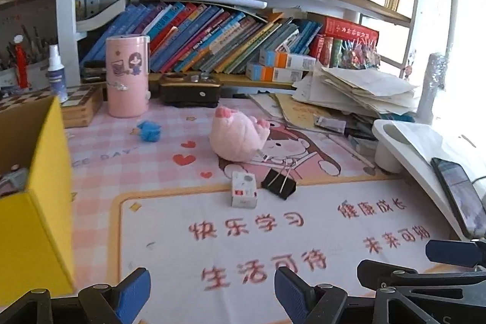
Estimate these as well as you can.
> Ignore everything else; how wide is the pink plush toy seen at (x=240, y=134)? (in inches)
3.1 in
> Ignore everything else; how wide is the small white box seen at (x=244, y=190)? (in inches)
1.3 in
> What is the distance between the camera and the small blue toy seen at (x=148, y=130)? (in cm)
44.3 cm
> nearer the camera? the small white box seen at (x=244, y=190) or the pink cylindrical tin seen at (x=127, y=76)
the small white box
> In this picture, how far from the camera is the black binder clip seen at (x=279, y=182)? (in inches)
14.5 in
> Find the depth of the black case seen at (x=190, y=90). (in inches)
22.3 in
